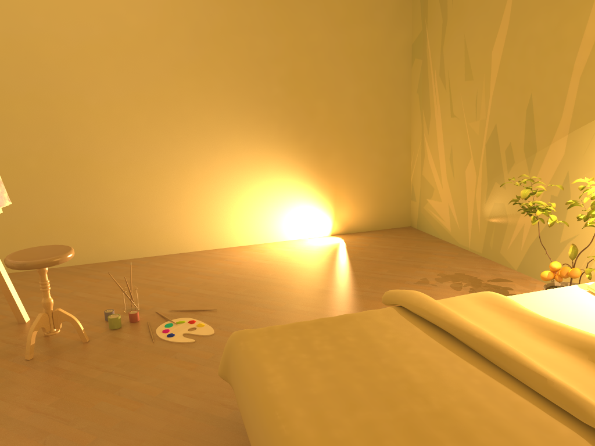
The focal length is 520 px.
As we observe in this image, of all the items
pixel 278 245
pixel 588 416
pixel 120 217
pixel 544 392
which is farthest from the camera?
pixel 278 245

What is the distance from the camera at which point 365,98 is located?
4.95 m

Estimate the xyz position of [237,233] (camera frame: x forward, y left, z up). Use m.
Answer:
(4.85, 0.57, -0.10)

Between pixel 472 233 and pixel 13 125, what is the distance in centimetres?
386

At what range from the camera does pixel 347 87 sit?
192 inches

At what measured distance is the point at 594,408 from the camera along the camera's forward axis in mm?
1340

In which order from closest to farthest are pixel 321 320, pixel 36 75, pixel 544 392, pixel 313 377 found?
1. pixel 544 392
2. pixel 313 377
3. pixel 321 320
4. pixel 36 75

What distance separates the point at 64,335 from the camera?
10.1 feet

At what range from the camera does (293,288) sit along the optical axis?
3.70 meters

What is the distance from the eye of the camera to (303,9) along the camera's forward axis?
4610mm

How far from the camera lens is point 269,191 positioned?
486 centimetres

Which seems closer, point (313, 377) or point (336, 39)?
point (313, 377)

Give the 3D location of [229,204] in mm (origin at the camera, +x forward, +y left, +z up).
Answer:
(4775, 633, 170)

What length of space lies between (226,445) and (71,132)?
3209 mm

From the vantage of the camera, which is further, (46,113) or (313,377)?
(46,113)

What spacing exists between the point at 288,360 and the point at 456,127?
3.25 metres

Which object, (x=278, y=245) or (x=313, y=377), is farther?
(x=278, y=245)

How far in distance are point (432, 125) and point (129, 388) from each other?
11.6ft

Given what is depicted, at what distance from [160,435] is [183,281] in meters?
1.94

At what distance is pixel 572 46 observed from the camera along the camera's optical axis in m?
3.16

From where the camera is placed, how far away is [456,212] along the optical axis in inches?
178

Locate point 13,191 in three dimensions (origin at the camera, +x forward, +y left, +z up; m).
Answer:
(4.24, 2.33, 0.26)

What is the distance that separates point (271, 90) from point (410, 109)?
4.67 feet
